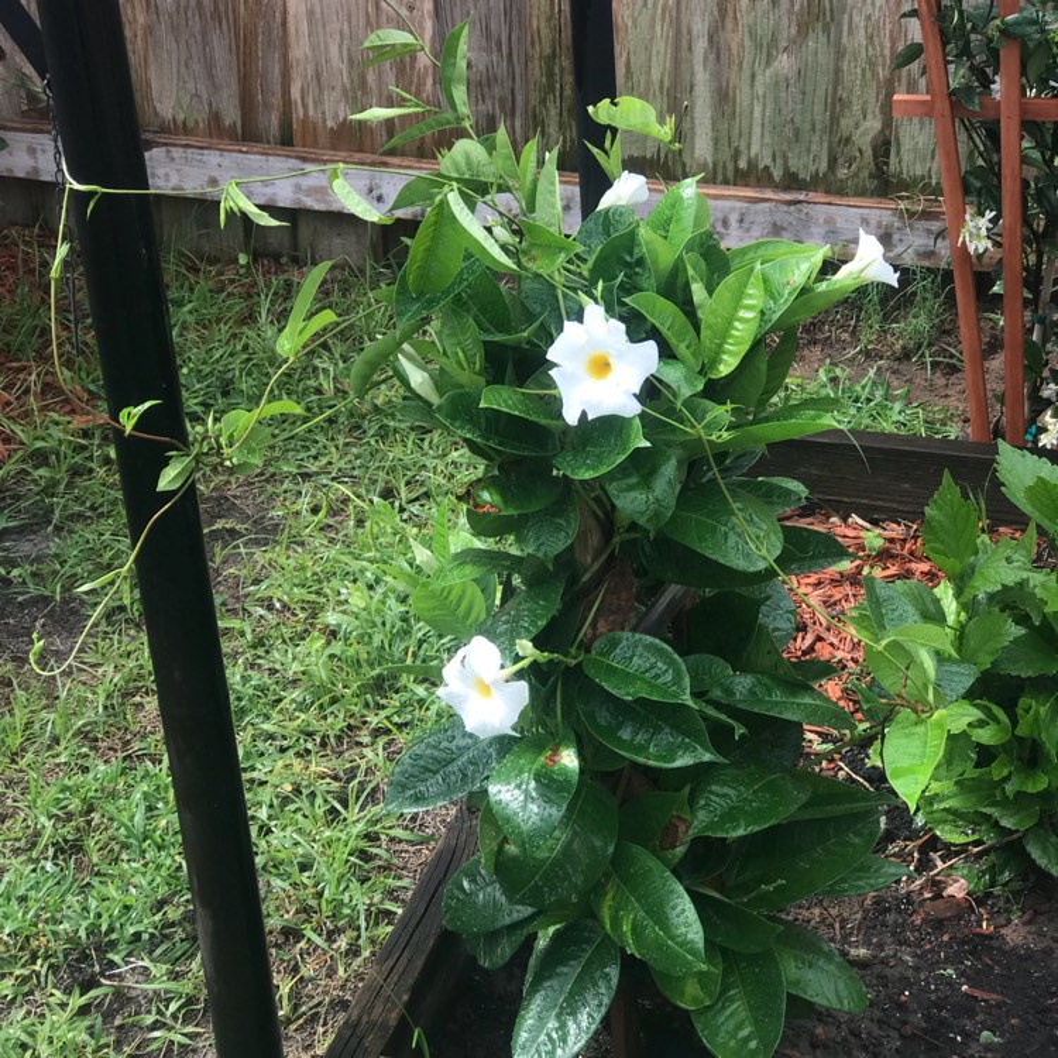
### What's the depth of the surface at 99,164 in this frame, in metres?
Around 1.30 meters

### Report the depth value at the white flower at 600,367. Report lengths in metres.
Around 1.41 meters

### Between the white flower at 600,367 and the surface at 690,261, how far is it, in metres?
Around 0.15 meters

